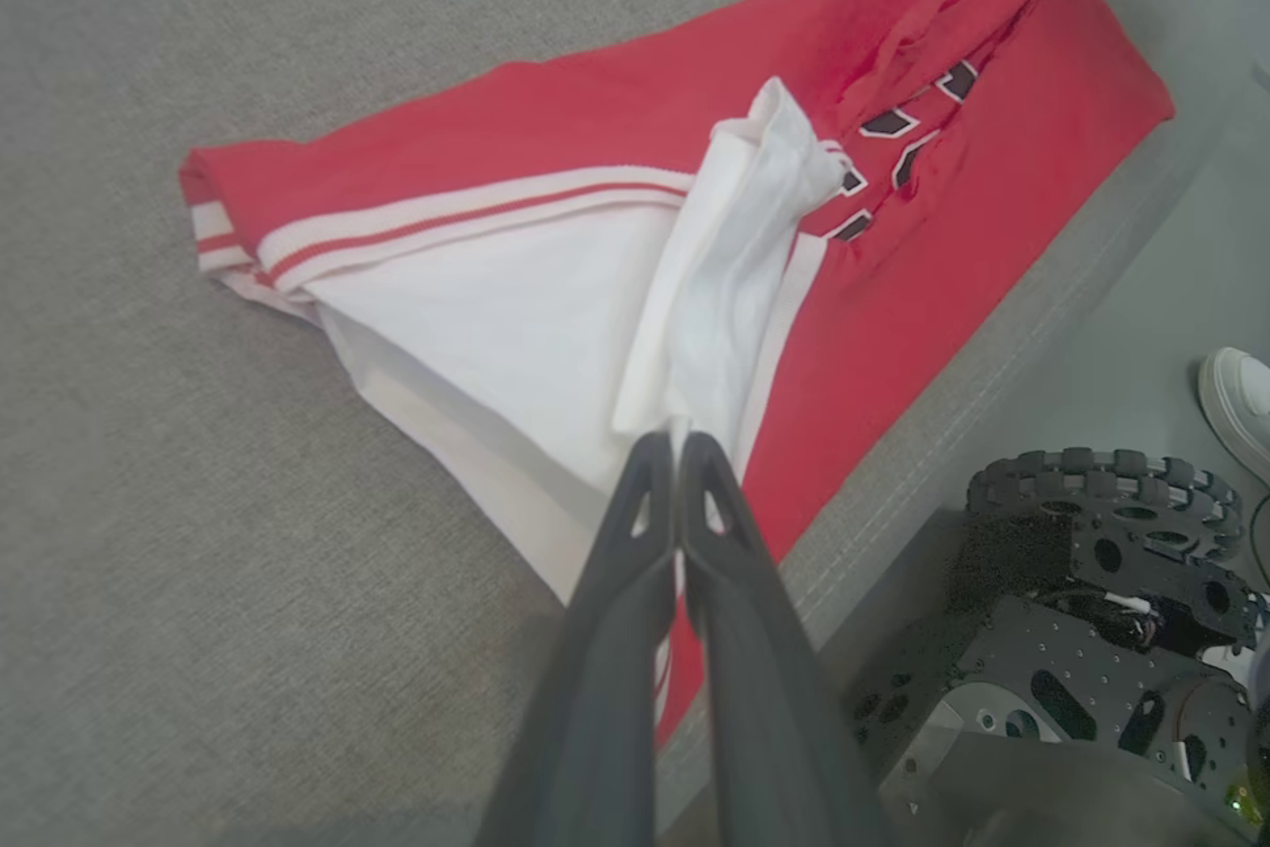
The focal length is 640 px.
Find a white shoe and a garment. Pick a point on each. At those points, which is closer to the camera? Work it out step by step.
White shoe: at (1264, 416), depth ~ 68.8 cm
Garment: at (693, 228), depth ~ 15.0 cm
Depths: 15.0 < 68.8
Answer: garment
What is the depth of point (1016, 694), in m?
0.41
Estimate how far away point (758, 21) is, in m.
0.24
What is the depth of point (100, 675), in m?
0.14
